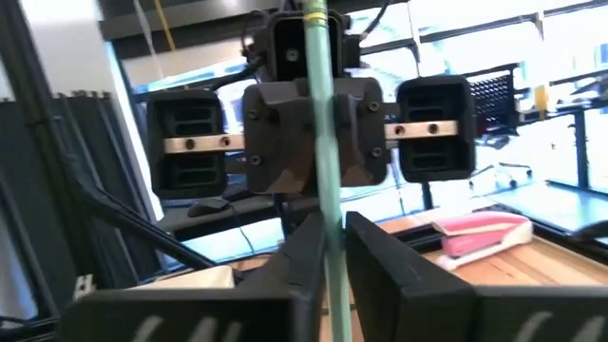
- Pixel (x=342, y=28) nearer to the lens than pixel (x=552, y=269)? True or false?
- true
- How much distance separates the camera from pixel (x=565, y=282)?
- 0.40 metres
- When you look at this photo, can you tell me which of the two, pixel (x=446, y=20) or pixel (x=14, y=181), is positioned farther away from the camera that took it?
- pixel (x=446, y=20)
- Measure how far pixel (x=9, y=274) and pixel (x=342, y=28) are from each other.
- 2.95 metres
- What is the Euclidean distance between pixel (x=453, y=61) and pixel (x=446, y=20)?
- 0.44 metres
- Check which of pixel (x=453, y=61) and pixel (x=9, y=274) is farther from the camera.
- pixel (x=453, y=61)
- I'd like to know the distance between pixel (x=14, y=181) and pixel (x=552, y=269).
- 2.92 metres
